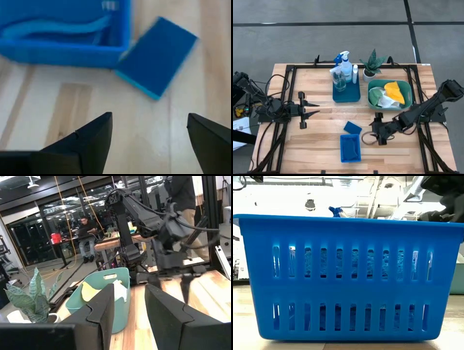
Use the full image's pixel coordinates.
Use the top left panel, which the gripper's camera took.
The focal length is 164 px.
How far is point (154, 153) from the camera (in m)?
0.175
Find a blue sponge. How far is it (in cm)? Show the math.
Position in the image: (158, 57)
Edge pixels: (137, 42), (177, 69)
Apparent span = √((177 − 137)² + (69 − 42)²) = 48 px
Physical span ≈ 6.3 cm
Distance from the camera = focal length × physical span ÷ apparent span = 164 × 6.3 ÷ 48 = 21.5 cm
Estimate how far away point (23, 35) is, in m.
0.168
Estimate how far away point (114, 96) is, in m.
0.194
